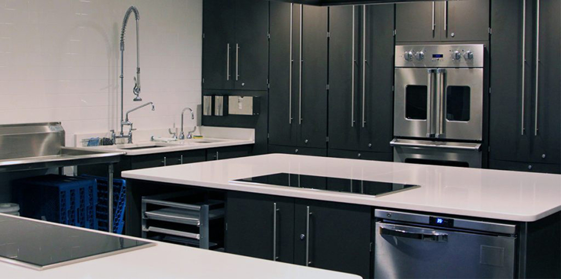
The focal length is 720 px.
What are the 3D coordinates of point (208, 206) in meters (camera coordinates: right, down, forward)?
(-0.37, 0.35, 3.74)

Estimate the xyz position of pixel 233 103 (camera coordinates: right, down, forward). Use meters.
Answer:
(-0.45, -0.34, 6.85)

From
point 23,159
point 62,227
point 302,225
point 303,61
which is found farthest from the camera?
point 303,61

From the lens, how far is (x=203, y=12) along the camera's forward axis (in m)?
7.04

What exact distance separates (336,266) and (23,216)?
2.79 meters

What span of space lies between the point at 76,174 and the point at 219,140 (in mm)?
1532

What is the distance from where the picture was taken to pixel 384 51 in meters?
5.97

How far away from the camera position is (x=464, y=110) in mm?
5648

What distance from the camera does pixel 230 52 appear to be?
683 cm

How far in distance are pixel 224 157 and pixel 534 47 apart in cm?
275

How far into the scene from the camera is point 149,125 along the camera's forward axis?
6535 mm

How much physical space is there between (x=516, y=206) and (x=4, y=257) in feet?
6.57

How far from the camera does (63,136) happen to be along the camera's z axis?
5629 mm

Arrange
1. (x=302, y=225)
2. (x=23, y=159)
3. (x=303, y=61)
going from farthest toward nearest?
(x=303, y=61), (x=23, y=159), (x=302, y=225)

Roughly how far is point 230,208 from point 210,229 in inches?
10.2

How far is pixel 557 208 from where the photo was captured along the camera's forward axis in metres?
2.98

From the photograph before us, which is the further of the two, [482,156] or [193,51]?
[193,51]

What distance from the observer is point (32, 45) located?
5441 mm

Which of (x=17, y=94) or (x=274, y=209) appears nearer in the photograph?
(x=274, y=209)

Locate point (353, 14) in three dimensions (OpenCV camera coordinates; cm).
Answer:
(62, -106, 611)

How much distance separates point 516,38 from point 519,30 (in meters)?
0.06

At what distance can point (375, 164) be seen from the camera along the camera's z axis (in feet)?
14.6

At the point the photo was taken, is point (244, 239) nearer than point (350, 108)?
Yes
